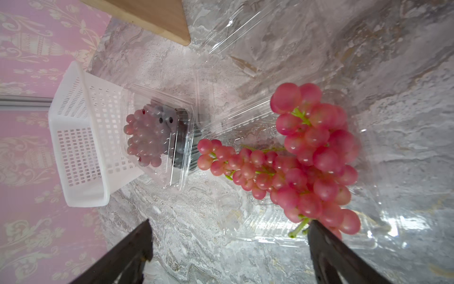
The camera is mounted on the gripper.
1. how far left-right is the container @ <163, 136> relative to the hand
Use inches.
Left 3.9 in.
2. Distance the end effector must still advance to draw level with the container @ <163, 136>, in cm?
About 15.9 cm.
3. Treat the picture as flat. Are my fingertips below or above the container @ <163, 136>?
Below.
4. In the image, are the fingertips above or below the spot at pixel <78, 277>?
Above.
